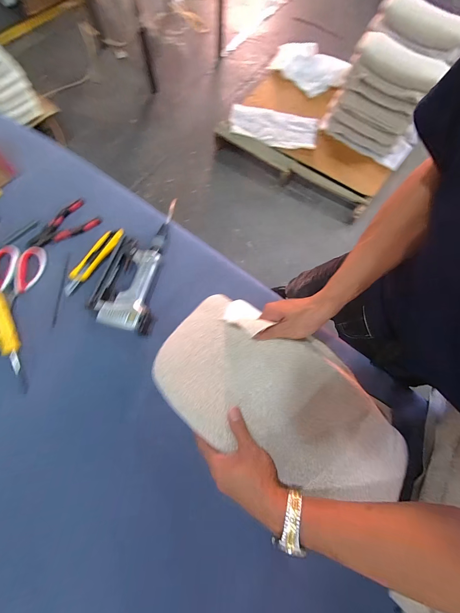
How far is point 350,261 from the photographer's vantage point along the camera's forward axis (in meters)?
0.355

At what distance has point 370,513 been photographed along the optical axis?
0.907ft

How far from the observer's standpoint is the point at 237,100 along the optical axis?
1.871 m

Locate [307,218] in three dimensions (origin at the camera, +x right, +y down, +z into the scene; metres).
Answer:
(0.463, -0.529, 1.506)

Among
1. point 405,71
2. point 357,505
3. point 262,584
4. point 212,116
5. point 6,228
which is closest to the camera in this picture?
point 357,505

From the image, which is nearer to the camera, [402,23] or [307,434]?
[307,434]

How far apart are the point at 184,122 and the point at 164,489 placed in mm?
2087

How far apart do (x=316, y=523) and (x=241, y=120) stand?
1858 mm

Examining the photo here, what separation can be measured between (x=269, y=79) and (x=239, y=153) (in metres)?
0.527

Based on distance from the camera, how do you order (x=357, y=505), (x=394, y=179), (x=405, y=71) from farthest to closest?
(x=394, y=179)
(x=405, y=71)
(x=357, y=505)

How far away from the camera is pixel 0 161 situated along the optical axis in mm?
558

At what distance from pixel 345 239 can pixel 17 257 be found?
1.446 metres

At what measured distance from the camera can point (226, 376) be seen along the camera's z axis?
38.4 cm

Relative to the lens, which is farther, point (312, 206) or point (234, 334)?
point (312, 206)

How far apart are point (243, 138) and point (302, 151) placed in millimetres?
363

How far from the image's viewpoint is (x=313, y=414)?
1.277 feet

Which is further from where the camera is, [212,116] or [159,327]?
[212,116]

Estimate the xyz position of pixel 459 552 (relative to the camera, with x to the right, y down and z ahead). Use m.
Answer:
(0.213, 0.228, 0.233)

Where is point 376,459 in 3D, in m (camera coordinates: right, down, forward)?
(0.235, 0.245, 0.401)

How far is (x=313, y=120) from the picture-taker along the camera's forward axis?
1533 millimetres

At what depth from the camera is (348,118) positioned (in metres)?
1.382

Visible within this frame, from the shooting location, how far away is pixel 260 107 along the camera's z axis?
1572 mm

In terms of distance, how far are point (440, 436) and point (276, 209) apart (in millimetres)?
1349
